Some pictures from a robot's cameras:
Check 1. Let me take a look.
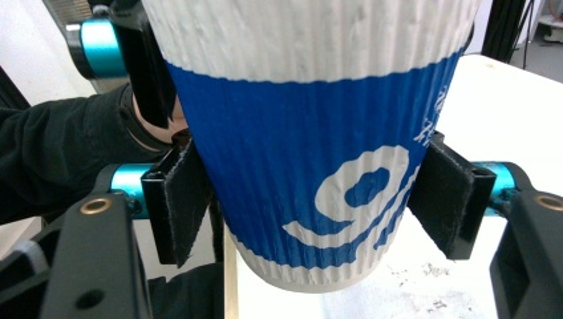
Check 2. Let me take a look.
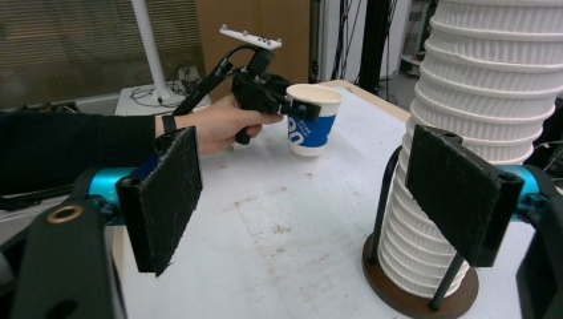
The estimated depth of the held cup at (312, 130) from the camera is forty-two centimetres.
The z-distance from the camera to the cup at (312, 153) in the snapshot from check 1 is seven centimetres.
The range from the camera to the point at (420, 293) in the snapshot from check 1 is twenty-four centimetres.
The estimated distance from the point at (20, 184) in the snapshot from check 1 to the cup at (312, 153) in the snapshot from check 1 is thirty-five centimetres.
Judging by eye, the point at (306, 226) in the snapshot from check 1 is nine centimetres from the camera.
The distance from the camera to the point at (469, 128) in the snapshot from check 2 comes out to seventeen centimetres.
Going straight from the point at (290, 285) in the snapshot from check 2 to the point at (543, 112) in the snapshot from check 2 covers twenty-four centimetres.
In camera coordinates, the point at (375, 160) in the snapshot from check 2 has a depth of forty-six centimetres.
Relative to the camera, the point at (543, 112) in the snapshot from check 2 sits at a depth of sixteen centimetres.
